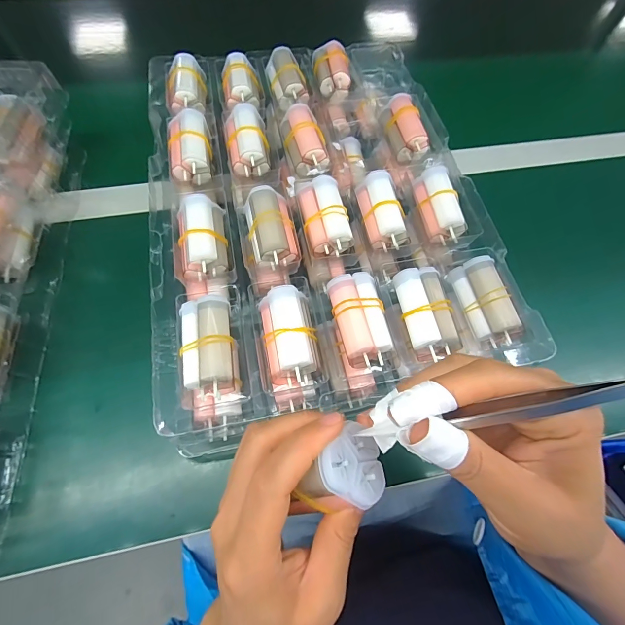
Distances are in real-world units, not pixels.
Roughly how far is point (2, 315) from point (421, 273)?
1.059ft

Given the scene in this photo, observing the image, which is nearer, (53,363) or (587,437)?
(587,437)

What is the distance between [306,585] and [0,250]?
32.7 centimetres

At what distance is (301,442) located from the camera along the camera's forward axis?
5.91 inches

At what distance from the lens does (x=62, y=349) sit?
29.0cm

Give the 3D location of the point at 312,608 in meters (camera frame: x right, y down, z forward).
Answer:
(0.000, 0.135, 0.156)

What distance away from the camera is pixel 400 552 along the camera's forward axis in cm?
27.0

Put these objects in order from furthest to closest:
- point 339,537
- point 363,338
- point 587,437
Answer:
point 363,338 > point 339,537 > point 587,437

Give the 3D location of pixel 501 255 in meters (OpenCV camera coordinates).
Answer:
(0.153, -0.046, 0.279)

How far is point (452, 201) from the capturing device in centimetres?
29.0

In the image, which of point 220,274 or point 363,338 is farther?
point 220,274

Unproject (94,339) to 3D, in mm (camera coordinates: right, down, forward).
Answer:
(-190, 23, 299)

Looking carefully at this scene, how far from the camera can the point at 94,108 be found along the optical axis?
3.370 ft

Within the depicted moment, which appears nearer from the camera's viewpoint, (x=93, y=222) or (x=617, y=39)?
(x=93, y=222)

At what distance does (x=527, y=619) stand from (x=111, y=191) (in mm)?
484

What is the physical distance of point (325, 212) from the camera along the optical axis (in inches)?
10.91

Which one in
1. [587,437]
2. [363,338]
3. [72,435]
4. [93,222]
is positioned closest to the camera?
[587,437]

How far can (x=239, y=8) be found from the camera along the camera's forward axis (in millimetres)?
1152

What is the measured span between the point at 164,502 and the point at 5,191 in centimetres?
28.5

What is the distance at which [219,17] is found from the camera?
1148 mm

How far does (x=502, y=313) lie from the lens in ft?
0.819

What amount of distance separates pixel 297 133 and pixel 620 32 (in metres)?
2.486

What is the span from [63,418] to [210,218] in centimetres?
19.6
